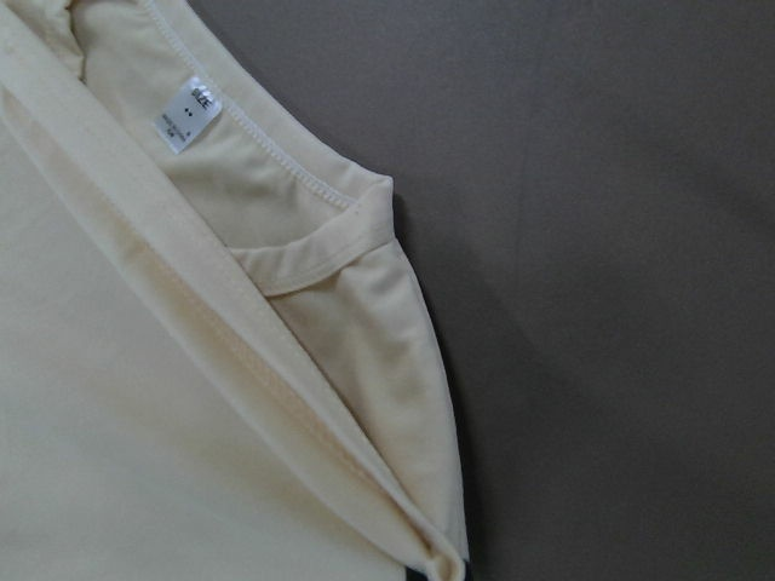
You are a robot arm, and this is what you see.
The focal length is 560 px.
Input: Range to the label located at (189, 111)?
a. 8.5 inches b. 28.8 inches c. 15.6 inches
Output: a. 8.5 inches
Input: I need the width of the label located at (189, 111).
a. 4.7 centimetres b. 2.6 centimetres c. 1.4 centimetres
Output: b. 2.6 centimetres
